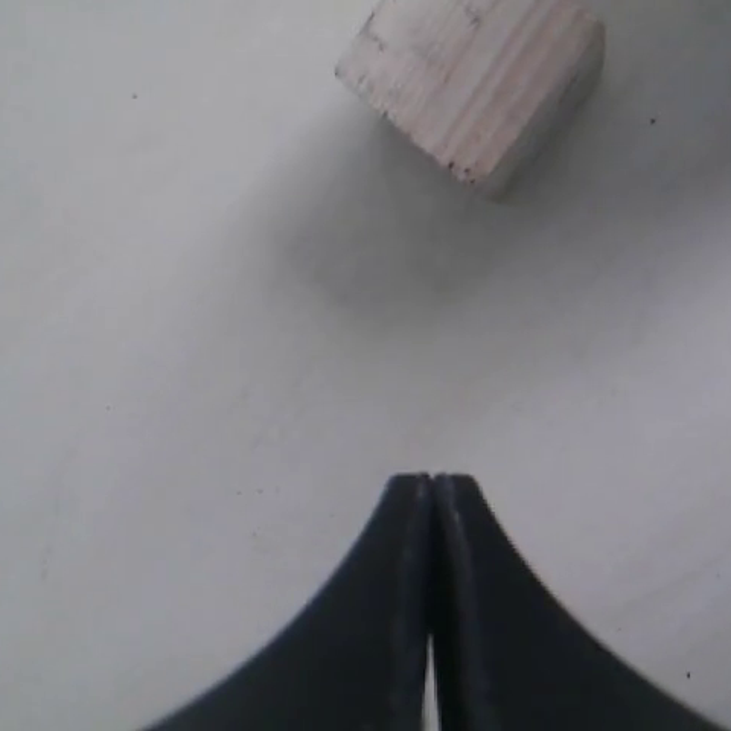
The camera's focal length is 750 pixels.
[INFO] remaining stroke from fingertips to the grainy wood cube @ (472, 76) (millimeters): 97
